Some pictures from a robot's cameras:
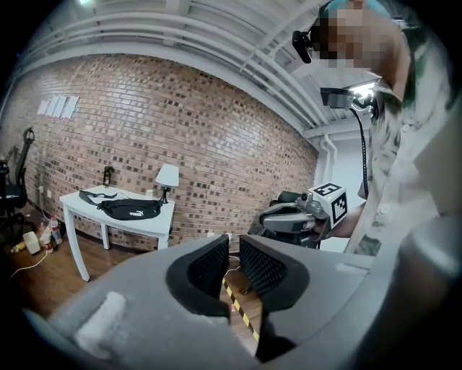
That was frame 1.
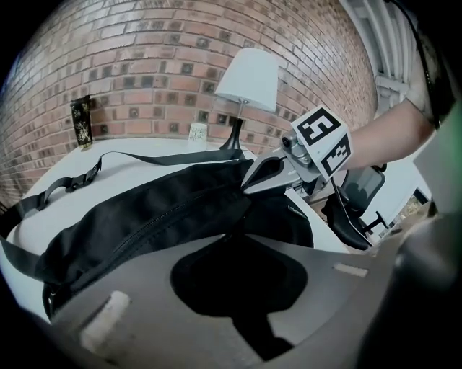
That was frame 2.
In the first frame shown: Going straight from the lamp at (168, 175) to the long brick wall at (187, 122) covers 600 millimetres.
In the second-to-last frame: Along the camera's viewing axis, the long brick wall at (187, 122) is 1028 millimetres out.
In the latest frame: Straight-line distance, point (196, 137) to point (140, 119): 269 millimetres.
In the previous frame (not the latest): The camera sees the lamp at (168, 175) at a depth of 865 millimetres.
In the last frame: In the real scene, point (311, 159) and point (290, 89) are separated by 581 millimetres, point to point.
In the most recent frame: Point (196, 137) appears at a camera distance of 335 millimetres.
